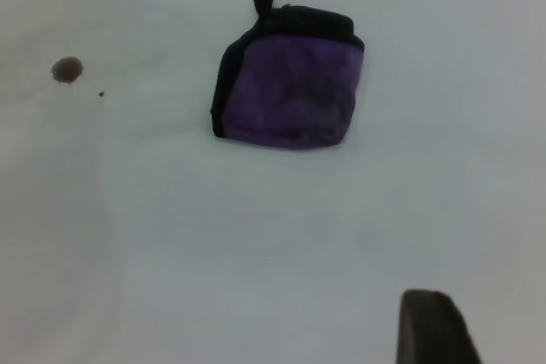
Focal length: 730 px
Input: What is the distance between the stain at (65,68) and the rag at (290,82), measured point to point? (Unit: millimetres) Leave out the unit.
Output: 186
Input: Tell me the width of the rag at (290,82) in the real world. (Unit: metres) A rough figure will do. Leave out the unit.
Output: 0.11
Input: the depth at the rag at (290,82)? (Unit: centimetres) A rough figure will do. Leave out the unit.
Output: 55
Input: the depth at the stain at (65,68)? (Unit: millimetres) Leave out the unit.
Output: 594
